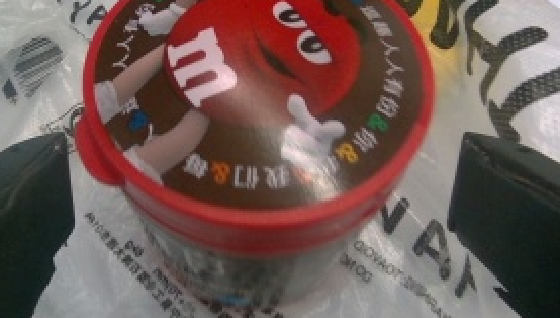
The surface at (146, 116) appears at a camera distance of 0.071 m.
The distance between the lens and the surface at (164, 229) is 0.077 m.
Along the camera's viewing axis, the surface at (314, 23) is 0.082 m out.
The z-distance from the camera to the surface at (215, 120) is 0.071 m.
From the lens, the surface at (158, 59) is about 0.076 m away.
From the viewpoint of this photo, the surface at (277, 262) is 0.082 m away.
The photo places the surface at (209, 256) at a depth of 0.081 m.
